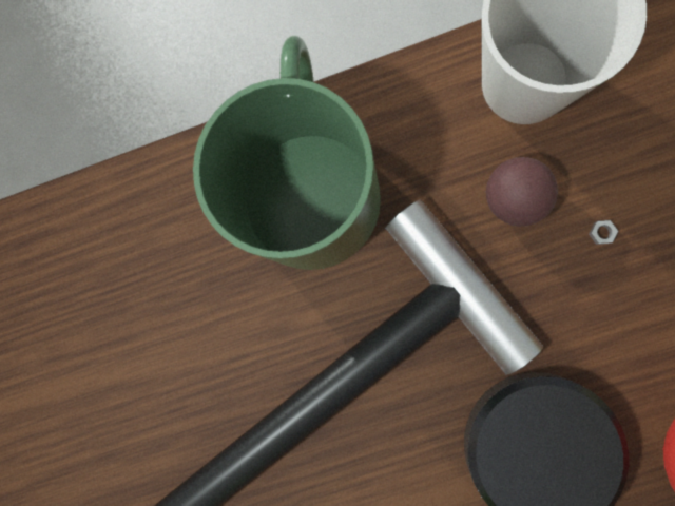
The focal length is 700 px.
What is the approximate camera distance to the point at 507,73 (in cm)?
33.3

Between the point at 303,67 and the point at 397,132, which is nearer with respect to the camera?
the point at 303,67

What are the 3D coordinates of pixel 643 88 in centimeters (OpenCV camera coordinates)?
(18.4, -9.9, 42.5)

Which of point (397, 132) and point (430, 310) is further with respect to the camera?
point (397, 132)

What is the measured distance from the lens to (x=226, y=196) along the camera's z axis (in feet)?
1.265

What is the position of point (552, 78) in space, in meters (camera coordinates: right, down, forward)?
(0.129, -0.105, 0.427)

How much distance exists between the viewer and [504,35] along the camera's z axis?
40.9 cm

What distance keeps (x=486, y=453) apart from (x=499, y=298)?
0.283ft

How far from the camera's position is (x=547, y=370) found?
1.371 feet

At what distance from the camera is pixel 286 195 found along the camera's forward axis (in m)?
0.436

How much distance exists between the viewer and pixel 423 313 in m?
0.402

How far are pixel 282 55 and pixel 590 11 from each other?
0.538 ft

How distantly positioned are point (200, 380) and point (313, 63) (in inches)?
32.08

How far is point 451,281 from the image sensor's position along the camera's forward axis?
1.317 feet

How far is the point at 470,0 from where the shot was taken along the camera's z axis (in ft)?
3.719

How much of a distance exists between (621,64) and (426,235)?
0.135m
